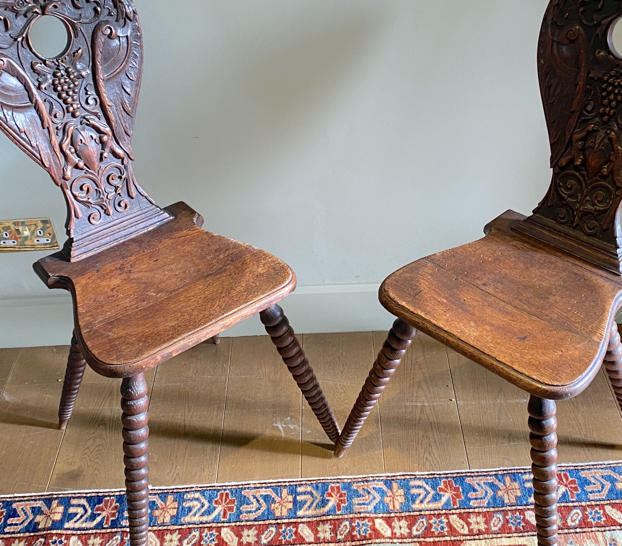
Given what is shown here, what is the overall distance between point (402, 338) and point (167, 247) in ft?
1.68

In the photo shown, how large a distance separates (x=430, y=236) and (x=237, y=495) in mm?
792

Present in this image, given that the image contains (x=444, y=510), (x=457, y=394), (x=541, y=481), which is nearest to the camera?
(x=541, y=481)

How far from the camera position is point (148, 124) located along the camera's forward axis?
5.22 feet

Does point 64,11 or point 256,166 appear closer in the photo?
point 64,11

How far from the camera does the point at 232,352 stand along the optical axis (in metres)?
1.89

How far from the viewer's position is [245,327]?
193 cm

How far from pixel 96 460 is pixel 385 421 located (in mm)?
681

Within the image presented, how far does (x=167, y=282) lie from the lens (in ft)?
4.31

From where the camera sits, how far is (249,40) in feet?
4.88

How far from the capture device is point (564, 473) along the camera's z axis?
4.86ft

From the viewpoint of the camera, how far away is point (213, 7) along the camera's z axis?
1.45m

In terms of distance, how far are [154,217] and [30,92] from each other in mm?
336

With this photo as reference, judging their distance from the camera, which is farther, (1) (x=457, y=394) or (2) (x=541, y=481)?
(1) (x=457, y=394)

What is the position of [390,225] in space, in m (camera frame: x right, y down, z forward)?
(0.21, -0.12, 1.74)

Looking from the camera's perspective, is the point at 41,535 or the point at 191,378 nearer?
the point at 41,535

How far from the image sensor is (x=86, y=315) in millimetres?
1249

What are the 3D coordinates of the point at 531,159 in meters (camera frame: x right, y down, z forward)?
(0.53, -0.27, 1.62)

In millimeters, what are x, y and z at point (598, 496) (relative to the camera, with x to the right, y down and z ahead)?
(620, 482, 1427)

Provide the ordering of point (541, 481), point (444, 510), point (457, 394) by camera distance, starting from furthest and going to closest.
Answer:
point (457, 394), point (444, 510), point (541, 481)

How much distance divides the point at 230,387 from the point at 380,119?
0.77m

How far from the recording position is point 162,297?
1279mm

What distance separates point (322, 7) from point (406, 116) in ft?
1.00
